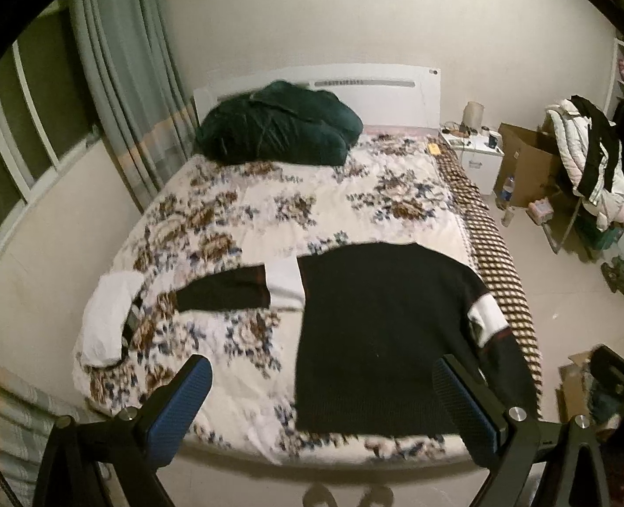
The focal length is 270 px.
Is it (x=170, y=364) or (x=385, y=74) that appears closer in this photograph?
(x=170, y=364)

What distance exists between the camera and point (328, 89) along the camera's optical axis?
1607 mm

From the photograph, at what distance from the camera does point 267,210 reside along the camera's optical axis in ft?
3.489

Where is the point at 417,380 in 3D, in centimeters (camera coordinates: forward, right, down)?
(57.6, 26.2, 31.3)

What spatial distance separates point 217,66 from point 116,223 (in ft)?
4.261

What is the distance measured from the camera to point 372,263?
2.703 feet

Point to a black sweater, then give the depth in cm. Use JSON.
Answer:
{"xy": [379, 331], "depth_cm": 67.6}

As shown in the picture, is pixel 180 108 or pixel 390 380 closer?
pixel 390 380

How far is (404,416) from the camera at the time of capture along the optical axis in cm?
52.0

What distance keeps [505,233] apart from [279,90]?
6.204 feet

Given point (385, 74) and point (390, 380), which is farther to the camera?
point (385, 74)

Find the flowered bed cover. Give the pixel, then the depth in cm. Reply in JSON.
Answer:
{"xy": [275, 199], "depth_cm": 111.4}

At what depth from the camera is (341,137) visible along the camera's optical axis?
1.311 m

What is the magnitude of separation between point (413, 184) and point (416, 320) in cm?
68.3

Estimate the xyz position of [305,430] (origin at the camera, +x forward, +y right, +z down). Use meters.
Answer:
(0.529, -0.018, 0.410)

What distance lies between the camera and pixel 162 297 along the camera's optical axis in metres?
0.804

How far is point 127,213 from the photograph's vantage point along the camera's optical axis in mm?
1243

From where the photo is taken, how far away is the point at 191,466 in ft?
2.807

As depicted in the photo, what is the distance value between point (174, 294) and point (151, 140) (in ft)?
3.866

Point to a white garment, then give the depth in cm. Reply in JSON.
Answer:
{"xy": [108, 317], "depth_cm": 68.3}
